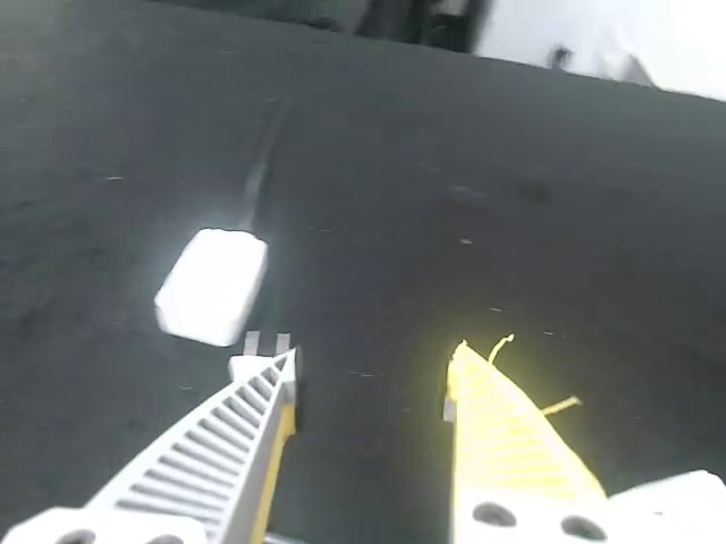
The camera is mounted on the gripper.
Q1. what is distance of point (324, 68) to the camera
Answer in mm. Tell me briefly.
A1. From the viewpoint of this photo, point (324, 68) is 355 mm away.

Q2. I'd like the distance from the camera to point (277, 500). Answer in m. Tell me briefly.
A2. The camera is separated from point (277, 500) by 0.182 m.

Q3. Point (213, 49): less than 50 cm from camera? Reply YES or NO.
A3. YES

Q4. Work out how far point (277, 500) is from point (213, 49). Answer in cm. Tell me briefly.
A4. The distance of point (277, 500) from point (213, 49) is about 29.2 cm.

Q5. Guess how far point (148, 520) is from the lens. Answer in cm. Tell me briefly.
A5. Point (148, 520) sits 7.1 cm from the camera.

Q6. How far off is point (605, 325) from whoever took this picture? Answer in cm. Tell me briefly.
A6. Along the camera's viewing axis, point (605, 325) is 25.1 cm out.

